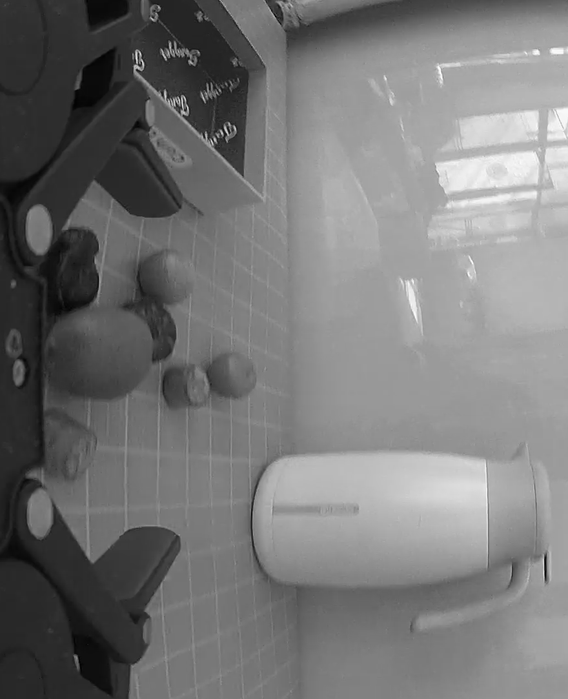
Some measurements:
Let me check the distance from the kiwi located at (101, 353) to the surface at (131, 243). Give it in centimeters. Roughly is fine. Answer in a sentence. The surface at (131, 243) lies at a distance from the kiwi located at (101, 353) of about 12cm.
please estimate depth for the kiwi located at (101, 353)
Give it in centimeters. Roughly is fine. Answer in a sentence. The estimated depth of the kiwi located at (101, 353) from the camera is 23cm.
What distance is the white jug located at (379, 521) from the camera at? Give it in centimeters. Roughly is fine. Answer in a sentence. The camera sees the white jug located at (379, 521) at a depth of 38cm.
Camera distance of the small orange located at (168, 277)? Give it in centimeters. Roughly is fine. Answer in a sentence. The image puts the small orange located at (168, 277) at a depth of 31cm.
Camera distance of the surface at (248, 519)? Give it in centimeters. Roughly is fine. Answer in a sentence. The distance between the lens and the surface at (248, 519) is 42cm.
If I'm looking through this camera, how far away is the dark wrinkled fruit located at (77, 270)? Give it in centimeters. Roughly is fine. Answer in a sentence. Measured from the camera, the dark wrinkled fruit located at (77, 270) is 23cm away.
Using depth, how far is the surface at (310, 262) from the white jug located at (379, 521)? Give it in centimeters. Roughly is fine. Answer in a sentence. The surface at (310, 262) and the white jug located at (379, 521) are 35cm apart.
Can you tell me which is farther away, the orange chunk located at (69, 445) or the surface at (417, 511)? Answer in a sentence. Checking the orange chunk located at (69, 445) against the surface at (417, 511), the farther from the camera turns out to be the surface at (417, 511).
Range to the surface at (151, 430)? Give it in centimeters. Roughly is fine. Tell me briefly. From the lens, the surface at (151, 430) is about 31cm away.
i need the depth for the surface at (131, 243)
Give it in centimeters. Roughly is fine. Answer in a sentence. The estimated depth of the surface at (131, 243) from the camera is 32cm.
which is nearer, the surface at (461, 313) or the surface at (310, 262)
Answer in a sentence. In this photo, of the surface at (461, 313) and the surface at (310, 262), the one closer to the camera is the surface at (461, 313).
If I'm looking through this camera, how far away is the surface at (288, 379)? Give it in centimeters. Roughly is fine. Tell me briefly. The camera is separated from the surface at (288, 379) by 55cm.
